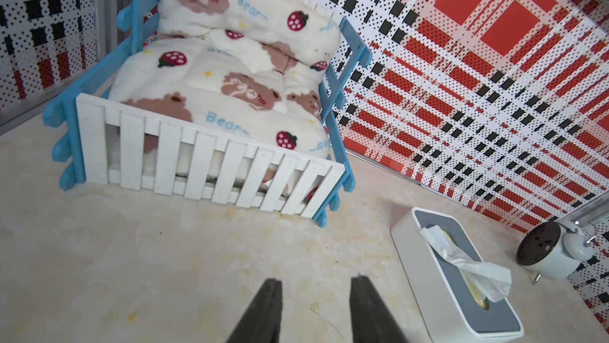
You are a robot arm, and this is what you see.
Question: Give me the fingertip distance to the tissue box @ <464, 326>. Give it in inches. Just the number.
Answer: 12.2

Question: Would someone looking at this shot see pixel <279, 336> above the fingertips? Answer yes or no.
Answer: No

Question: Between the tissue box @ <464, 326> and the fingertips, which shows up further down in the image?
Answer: The tissue box @ <464, 326>

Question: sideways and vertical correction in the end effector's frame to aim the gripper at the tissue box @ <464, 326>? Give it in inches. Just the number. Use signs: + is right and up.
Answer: [7.3, -8.7]

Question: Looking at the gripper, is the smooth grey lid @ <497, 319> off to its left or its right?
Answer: right

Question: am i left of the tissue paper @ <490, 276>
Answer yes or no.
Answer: Yes

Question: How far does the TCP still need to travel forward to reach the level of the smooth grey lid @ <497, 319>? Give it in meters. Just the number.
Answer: 0.133

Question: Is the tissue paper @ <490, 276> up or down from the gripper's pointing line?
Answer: down

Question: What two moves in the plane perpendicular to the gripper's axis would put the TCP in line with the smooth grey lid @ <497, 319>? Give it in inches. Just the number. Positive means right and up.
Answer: [9.7, -9.5]

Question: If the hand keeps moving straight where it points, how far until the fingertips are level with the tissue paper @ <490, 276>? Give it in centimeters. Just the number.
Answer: 14.7

